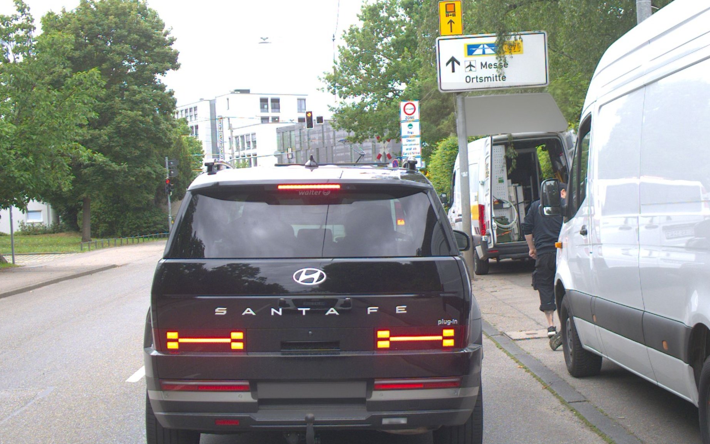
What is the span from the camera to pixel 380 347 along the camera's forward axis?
6.67 metres

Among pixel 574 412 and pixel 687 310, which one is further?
pixel 574 412

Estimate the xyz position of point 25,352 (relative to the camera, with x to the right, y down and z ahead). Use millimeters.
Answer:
(-3603, 1416, 14451)

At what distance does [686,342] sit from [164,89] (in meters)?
54.6

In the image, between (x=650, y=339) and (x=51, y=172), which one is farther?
(x=51, y=172)

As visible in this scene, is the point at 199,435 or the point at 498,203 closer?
the point at 199,435

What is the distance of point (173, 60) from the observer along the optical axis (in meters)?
60.3

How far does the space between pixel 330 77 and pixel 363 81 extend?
1.67 m

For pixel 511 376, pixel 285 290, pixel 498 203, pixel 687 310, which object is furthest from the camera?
pixel 498 203

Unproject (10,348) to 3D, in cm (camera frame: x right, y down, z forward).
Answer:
(-384, 140, 1472)

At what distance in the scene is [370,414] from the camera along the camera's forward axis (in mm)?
6616

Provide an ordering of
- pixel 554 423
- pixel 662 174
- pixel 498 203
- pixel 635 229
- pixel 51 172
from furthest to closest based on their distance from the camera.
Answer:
pixel 51 172
pixel 498 203
pixel 554 423
pixel 635 229
pixel 662 174

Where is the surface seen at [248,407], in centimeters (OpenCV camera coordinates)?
(-53, 93, 667)

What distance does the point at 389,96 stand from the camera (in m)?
63.4

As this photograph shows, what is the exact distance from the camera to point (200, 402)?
21.8 feet

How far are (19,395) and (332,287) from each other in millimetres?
4983

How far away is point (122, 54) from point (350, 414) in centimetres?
5435

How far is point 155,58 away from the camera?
60.1 meters

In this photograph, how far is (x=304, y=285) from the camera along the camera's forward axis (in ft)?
21.3

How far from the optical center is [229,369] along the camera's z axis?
21.8 feet

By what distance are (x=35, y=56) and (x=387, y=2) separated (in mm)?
29358

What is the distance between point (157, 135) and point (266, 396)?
5474 centimetres

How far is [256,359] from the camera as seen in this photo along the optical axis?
6697 millimetres
